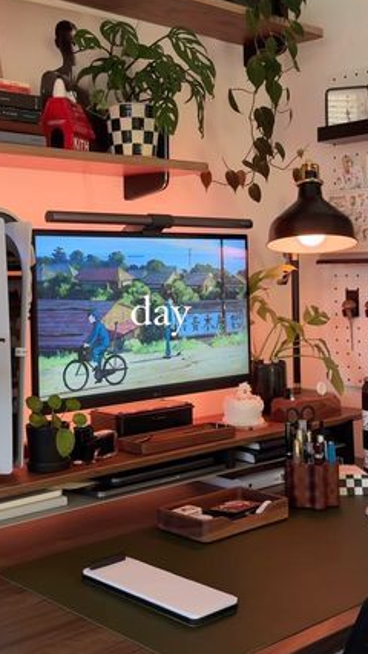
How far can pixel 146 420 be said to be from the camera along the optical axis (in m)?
1.76

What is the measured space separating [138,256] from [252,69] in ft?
1.98

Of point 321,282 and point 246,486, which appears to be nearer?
point 246,486

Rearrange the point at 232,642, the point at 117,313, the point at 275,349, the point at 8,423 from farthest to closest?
the point at 275,349
the point at 117,313
the point at 8,423
the point at 232,642

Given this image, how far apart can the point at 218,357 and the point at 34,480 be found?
2.13ft

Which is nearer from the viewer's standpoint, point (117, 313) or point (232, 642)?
point (232, 642)

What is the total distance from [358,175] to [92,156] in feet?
2.81

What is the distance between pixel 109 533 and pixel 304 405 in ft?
1.99

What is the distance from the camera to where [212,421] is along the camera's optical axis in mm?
1933

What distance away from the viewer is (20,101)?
5.05ft

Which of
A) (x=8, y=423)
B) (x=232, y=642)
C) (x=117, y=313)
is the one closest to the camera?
(x=232, y=642)

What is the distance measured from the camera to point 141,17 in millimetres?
1974

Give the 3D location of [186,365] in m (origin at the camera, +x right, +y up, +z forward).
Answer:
(0.00, -0.09, 1.91)

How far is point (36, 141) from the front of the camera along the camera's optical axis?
1.57m

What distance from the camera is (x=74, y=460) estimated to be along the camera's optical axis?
1.56m

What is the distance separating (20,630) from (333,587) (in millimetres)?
468

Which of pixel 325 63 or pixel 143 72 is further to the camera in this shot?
pixel 325 63

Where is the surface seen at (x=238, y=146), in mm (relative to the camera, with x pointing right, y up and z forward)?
(148, 491, 2283)

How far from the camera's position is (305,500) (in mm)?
1706

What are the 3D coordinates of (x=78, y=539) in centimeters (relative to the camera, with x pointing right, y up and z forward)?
(-19, -38, 156)

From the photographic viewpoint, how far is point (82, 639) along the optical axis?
1127mm

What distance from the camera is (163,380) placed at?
1.86m

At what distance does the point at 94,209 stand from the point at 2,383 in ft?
2.01
